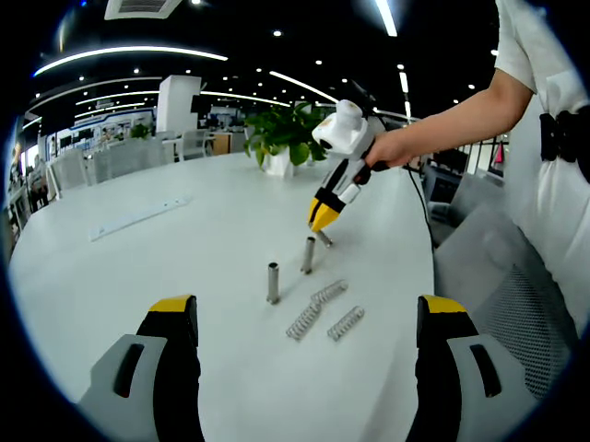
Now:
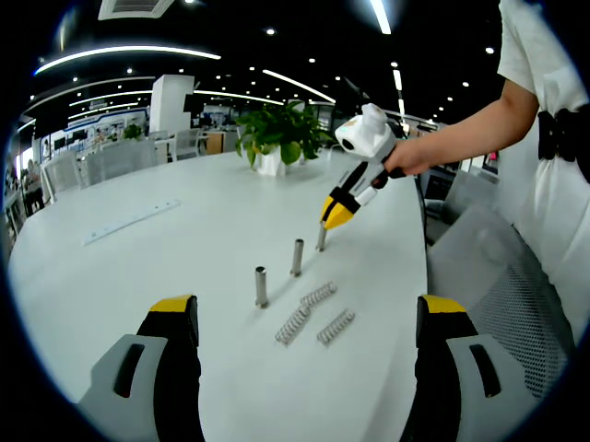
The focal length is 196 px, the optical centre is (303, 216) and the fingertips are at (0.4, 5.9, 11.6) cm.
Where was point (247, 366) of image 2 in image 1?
[257, 362]
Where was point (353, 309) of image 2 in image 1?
[363, 307]
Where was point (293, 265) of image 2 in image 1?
[304, 263]
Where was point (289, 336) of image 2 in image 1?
[301, 332]
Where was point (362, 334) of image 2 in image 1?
[371, 331]
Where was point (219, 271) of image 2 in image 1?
[229, 268]
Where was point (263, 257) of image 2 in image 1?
[273, 254]
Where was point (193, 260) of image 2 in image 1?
[201, 257]
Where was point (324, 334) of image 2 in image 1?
[334, 330]
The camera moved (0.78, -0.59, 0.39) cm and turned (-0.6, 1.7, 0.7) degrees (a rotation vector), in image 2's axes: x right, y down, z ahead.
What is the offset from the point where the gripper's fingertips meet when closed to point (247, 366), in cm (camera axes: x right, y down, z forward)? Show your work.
Match in image 1: (257, 362)
Lens distortion: too large to triangulate
Depth ≈ 14.2 cm
Right of the camera ≈ -5.4 cm
Down from the camera ≈ 14.7 cm
From the fingertips = (right, down, depth) − fingertips = (-5.4, 14.7, 14.2) − (0.4, 5.9, 11.6) = (-5.8, 8.8, 2.6) cm
Between the fingers? no
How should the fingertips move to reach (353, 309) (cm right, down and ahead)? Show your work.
Match in image 1: (363, 307)
Lens distortion: too large to triangulate
Depth ≈ 22.6 cm
Right of the camera ≈ 6.5 cm
Down from the camera ≈ 12.1 cm
From the fingertips = (right, down, depth) − fingertips = (6.5, 12.1, 22.6) − (0.4, 5.9, 11.6) = (6.1, 6.2, 11.0) cm
Between the fingers? no
